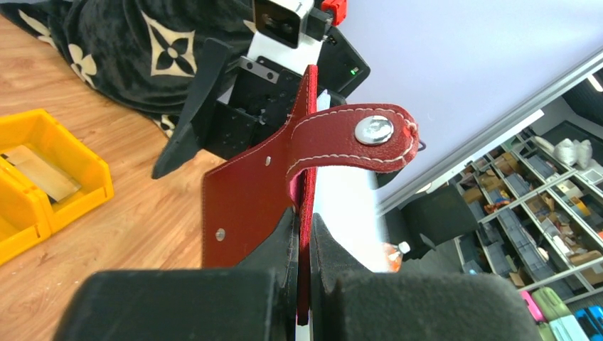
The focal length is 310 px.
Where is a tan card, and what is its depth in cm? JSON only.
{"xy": [39, 174], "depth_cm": 51.4}
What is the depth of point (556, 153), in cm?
454.0
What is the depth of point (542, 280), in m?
3.623
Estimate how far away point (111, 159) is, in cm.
63.3
